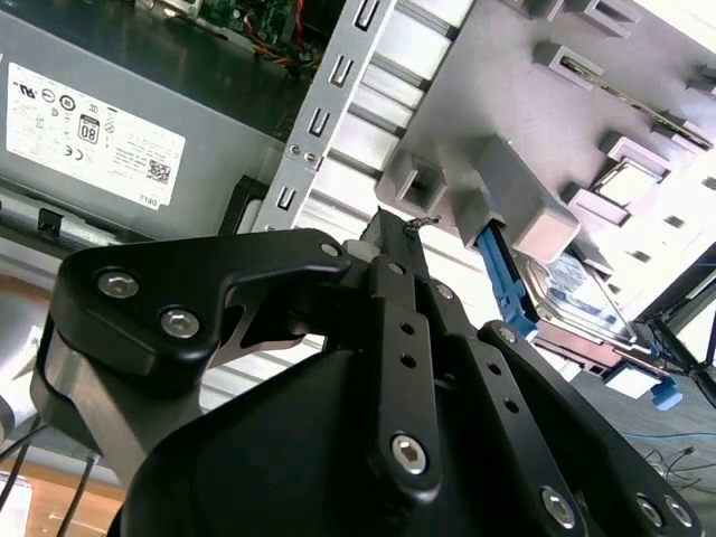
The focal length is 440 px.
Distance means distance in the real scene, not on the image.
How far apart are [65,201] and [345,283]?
182 millimetres

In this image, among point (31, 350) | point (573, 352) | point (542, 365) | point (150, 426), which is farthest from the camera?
point (31, 350)

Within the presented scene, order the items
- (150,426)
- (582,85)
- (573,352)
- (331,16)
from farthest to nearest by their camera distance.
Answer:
(582,85), (573,352), (331,16), (150,426)

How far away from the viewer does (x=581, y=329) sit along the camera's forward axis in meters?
0.26

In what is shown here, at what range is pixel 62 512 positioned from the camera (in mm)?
829

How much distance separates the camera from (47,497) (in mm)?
798

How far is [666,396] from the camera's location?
0.27m

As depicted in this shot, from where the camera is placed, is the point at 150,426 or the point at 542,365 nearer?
the point at 150,426

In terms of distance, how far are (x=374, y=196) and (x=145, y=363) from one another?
326 millimetres

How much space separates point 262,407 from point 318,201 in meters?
0.33

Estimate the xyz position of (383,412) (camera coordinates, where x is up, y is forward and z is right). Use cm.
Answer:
(-2.3, 6.9, 0.4)

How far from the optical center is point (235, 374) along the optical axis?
49.6cm

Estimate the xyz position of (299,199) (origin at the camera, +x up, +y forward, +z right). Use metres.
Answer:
(0.030, 0.199, -0.026)

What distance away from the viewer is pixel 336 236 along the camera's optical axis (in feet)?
1.33

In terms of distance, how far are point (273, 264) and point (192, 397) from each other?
3.4 centimetres

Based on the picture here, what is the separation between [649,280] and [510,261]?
0.21 m

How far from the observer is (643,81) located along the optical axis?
1.048 feet

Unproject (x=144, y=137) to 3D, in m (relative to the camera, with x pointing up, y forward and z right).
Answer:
(0.059, 0.202, -0.097)

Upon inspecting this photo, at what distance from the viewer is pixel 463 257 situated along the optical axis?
0.41 m

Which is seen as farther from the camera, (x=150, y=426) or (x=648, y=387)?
(x=648, y=387)

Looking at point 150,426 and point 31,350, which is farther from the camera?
point 31,350

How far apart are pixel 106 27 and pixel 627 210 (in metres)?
0.39

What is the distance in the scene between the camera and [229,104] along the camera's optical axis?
0.21 metres
